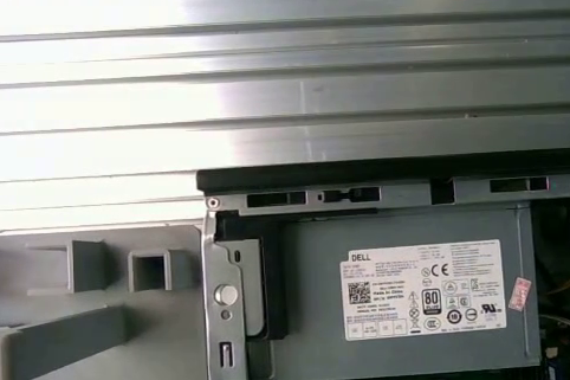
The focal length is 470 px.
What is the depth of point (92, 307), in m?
0.369
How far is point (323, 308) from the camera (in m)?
0.222
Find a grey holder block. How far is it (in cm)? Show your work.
Position in the image: (156, 269)
Endpoints: (128, 271), (191, 269)
Size in pixels = √((191 − 128)² + (271 − 269)²) = 63 px
True size ≈ 4.6 cm
Distance = focal length × true size / size in pixels = 470 × 4.6 / 63 = 34.3 cm
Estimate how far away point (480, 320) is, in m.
0.224
